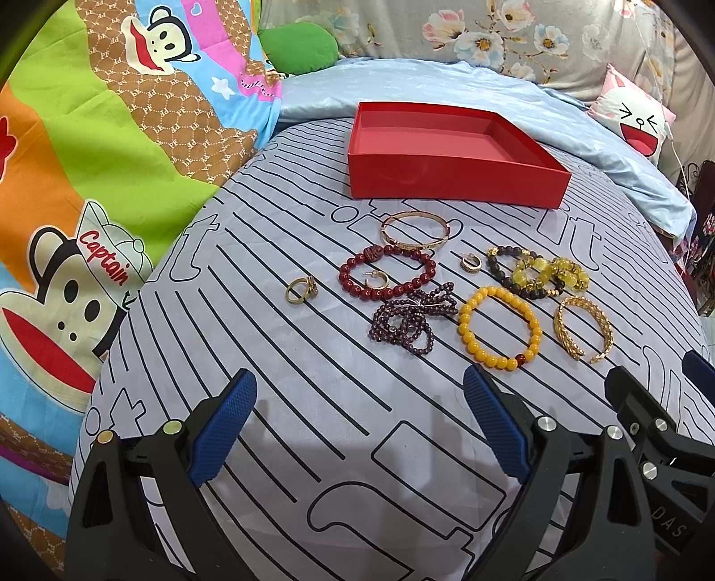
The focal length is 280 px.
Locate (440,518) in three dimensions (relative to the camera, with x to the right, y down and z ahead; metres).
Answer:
(0.043, 0.117, 0.100)

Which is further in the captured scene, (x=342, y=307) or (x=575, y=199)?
(x=575, y=199)

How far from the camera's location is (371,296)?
190 mm

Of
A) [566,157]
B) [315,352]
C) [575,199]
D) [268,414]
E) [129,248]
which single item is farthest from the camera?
[566,157]

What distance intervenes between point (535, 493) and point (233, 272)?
23.4cm

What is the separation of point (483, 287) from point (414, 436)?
120 mm

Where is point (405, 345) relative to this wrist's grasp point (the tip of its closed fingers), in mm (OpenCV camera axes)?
(30, -2, 33)

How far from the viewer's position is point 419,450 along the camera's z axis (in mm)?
126

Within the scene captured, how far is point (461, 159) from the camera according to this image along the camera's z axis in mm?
223

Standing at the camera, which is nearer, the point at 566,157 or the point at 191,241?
the point at 191,241

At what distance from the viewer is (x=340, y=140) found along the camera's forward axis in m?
0.377

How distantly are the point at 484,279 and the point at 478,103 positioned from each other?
48.5 centimetres

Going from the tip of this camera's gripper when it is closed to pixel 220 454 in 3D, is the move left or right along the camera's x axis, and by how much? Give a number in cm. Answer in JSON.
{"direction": "left", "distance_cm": 4.7}

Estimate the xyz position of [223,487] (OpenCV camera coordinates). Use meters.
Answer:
(-0.076, 0.111, 0.112)

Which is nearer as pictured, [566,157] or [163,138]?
[163,138]

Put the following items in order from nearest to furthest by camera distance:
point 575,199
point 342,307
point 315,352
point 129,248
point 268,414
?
point 268,414
point 315,352
point 342,307
point 129,248
point 575,199

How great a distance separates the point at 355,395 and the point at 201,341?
0.116 m

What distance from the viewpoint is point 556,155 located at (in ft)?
1.186

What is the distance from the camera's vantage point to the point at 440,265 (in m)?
0.208

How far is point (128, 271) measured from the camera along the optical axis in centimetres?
23.3

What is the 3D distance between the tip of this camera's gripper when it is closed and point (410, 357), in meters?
0.046

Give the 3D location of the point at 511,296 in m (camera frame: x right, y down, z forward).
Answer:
(0.112, 0.005, 0.179)

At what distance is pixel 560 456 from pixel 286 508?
0.423 ft

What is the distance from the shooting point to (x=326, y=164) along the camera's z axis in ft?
1.059

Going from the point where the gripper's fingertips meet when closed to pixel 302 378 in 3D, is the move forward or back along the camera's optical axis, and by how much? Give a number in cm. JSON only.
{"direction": "forward", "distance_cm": 2.6}

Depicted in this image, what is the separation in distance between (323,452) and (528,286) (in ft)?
0.610

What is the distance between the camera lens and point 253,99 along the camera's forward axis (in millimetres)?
436
